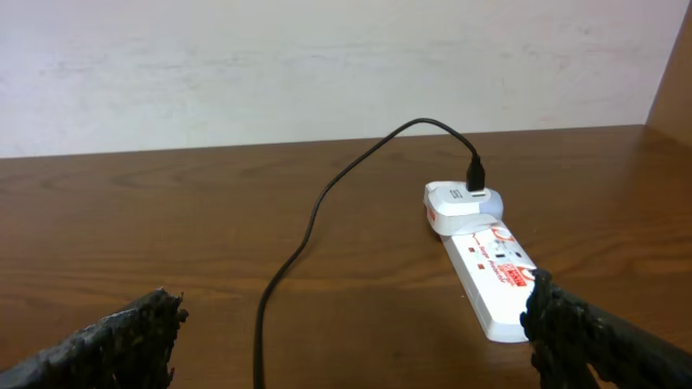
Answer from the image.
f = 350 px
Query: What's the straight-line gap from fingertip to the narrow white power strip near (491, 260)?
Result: 0.253 meters
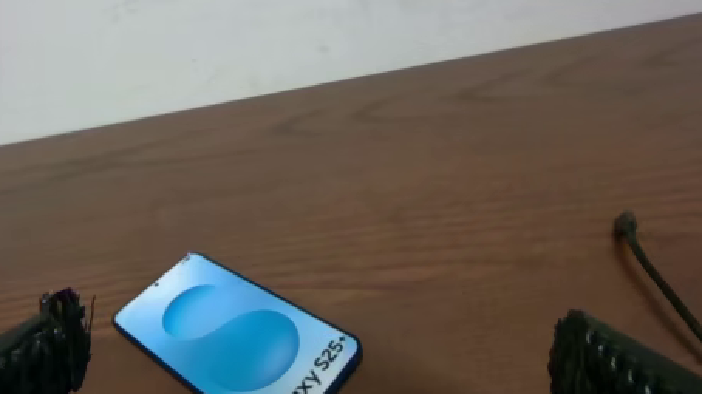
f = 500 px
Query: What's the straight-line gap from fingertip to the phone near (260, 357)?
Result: 0.209 meters
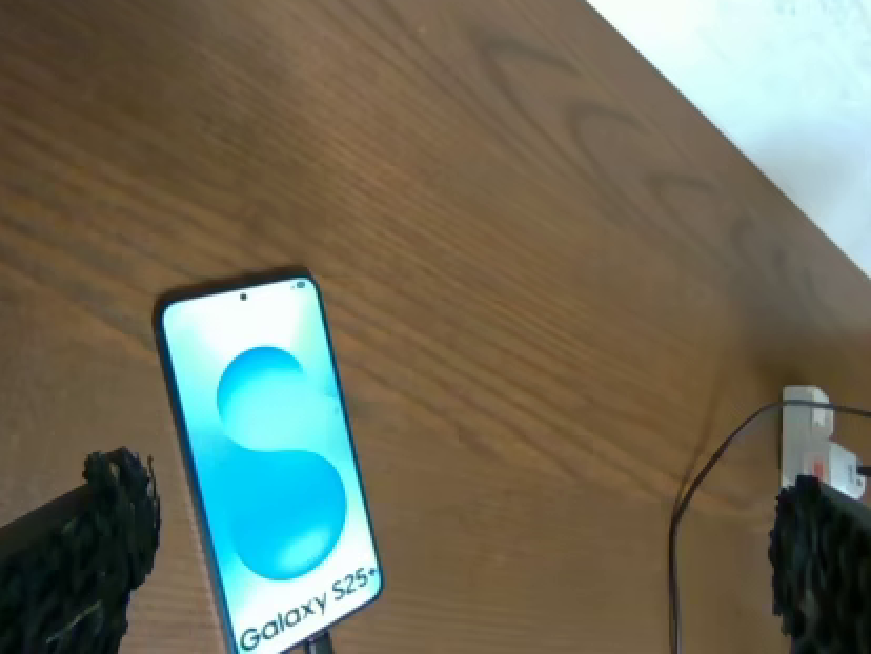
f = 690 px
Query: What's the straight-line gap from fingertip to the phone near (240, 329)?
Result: 0.221 meters
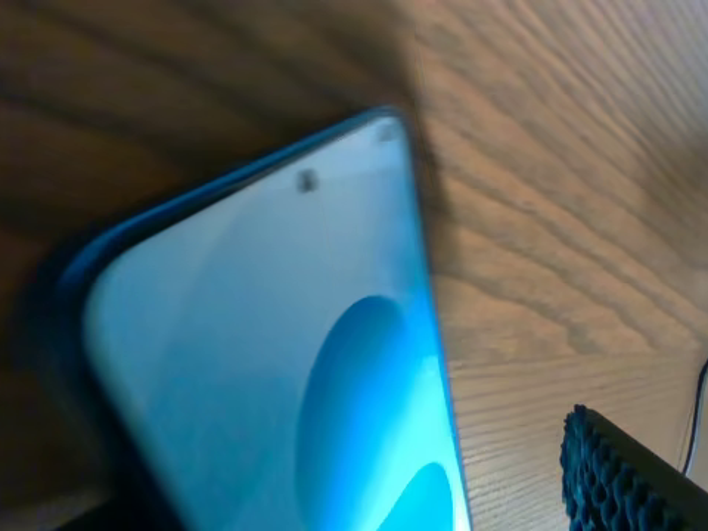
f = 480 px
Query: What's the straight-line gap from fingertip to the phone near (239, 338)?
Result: 0.041 meters
